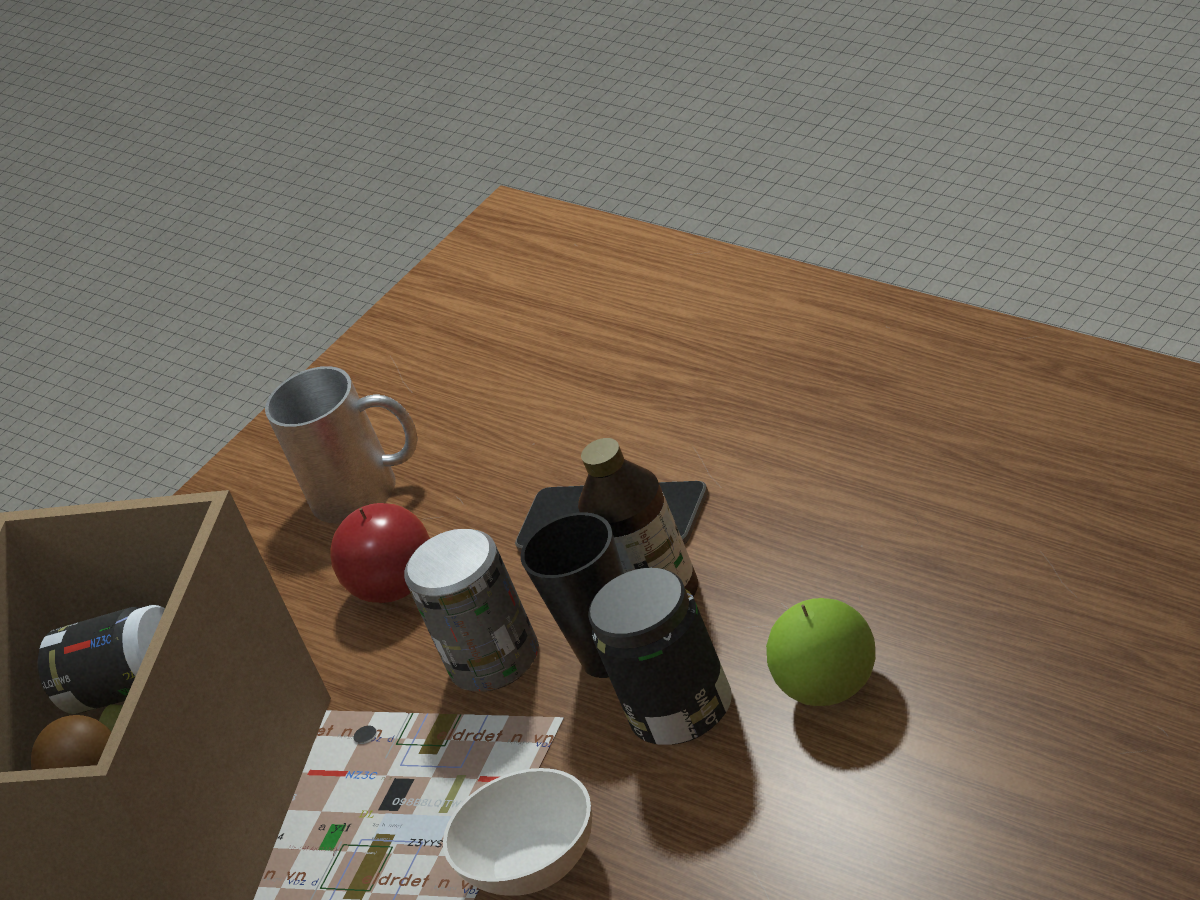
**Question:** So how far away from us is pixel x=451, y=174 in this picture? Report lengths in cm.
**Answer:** 533 cm.

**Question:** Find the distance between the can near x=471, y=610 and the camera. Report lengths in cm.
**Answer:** 317 cm.

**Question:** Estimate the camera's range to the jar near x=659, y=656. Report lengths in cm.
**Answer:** 305 cm.

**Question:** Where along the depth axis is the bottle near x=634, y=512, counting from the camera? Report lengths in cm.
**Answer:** 317 cm.

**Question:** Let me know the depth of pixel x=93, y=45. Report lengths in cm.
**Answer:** 588 cm.

